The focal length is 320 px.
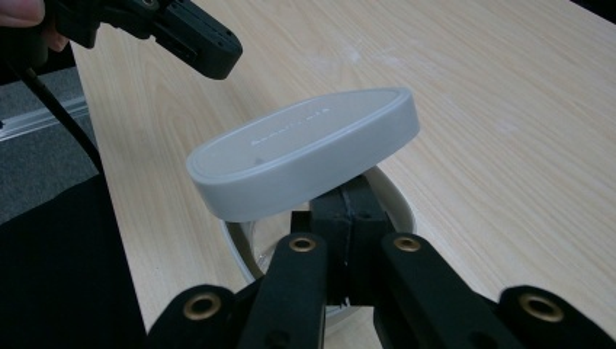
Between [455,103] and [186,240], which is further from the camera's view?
[455,103]

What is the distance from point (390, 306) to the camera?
2.91 inches

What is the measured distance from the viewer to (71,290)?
0.29 metres

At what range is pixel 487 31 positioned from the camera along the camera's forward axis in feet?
1.25

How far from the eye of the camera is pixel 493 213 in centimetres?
24.7

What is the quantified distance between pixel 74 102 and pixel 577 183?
1.37 m

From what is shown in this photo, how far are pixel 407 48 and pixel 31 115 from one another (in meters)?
1.27

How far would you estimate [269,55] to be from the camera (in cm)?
34.7

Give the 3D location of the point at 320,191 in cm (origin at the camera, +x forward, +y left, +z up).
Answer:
(9.3, -0.4, -0.5)

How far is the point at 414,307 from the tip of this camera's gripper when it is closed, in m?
0.06

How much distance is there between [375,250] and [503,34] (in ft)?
1.36

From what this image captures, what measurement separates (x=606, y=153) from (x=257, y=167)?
0.34m

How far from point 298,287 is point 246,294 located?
15 mm

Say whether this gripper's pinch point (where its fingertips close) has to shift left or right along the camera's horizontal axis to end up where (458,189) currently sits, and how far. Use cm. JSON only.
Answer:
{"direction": "right", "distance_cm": 11.5}

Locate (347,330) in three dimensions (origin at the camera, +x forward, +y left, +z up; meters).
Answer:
(0.201, -0.026, -0.100)

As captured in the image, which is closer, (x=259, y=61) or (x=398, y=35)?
(x=259, y=61)

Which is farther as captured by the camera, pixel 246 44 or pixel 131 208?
pixel 246 44

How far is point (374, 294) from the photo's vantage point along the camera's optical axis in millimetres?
83

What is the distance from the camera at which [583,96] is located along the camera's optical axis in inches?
12.62

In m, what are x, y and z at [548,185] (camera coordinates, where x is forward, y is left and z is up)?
(0.262, -0.201, -0.009)

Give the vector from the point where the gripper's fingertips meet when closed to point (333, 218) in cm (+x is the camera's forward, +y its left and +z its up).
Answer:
(-2.9, 0.2, -0.5)

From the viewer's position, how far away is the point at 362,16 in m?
0.39

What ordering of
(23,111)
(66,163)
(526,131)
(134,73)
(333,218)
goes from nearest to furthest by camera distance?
1. (333,218)
2. (526,131)
3. (134,73)
4. (66,163)
5. (23,111)

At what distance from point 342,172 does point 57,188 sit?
114.7 cm

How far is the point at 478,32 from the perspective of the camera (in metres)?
0.38

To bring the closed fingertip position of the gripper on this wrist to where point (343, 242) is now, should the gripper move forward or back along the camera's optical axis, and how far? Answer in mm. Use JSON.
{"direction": "back", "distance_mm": 29}

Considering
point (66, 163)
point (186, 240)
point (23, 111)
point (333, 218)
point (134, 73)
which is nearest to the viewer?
point (333, 218)
